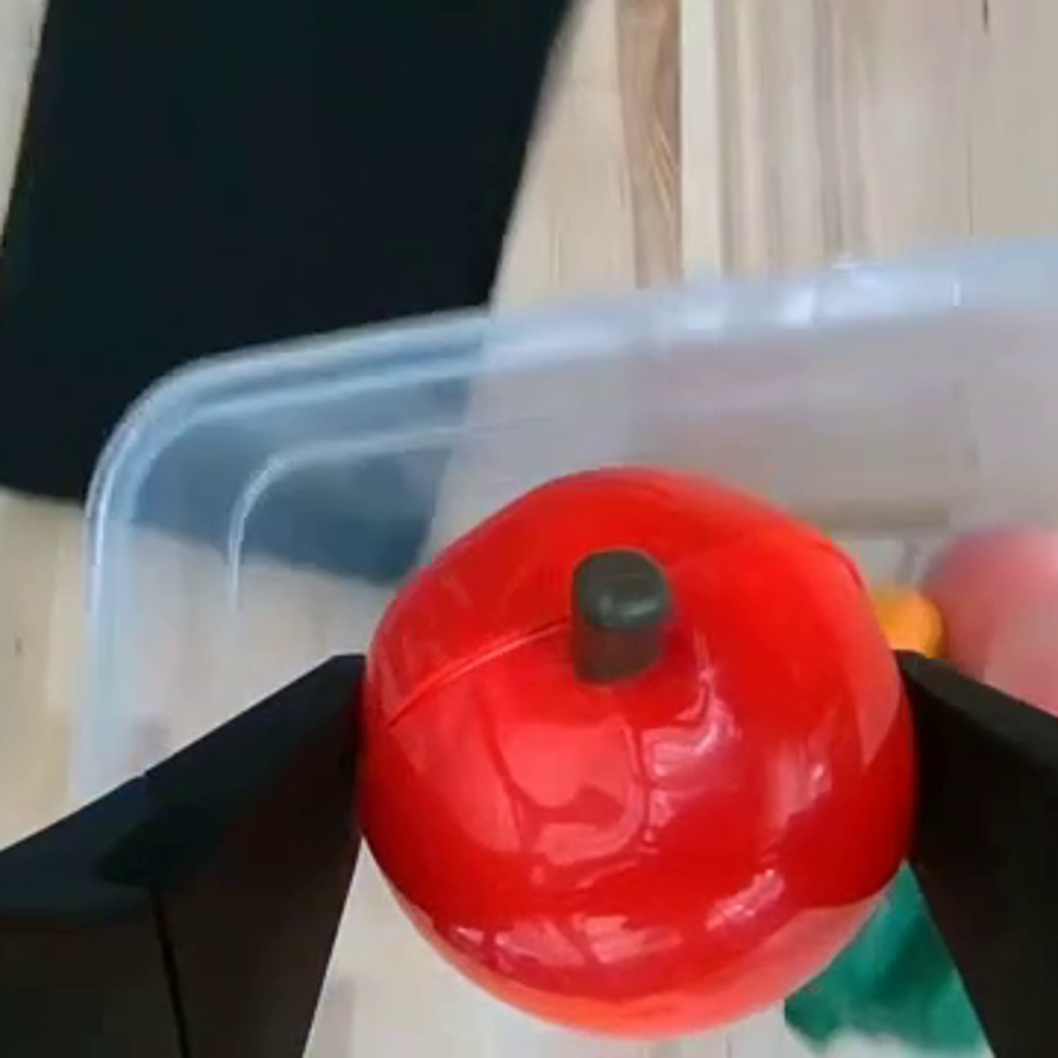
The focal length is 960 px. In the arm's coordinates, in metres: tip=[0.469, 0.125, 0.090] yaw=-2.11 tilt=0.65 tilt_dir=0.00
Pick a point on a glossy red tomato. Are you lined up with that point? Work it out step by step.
Glossy red tomato: at (639, 774)
Going straight down, the gripper lands at: (634, 695)
Error right in the picture ≈ 0.008 m
Error up in the picture ≈ -0.007 m
Picture right, in the arm's axes = (cos(yaw), sin(yaw)) = (cos(-2.11), sin(-2.11)) = (-0.513, -0.858)
Picture up, in the arm's axes = (-sin(yaw), cos(yaw)) = (0.858, -0.513)
Move = error right × picture right + error up × picture up = 0.008 × (-0.513, -0.858) + (-0.007) × (0.858, -0.513) = (-0.010, -0.003) m
Target = tip + move = (0.469, 0.125) + (-0.010, -0.003) = (0.459, 0.122) m
Length of the move = √((-0.010)² + (-0.003)²) = 0.010 m
Lined up (within 0.02 m)? 0.010 < 0.02, so yes
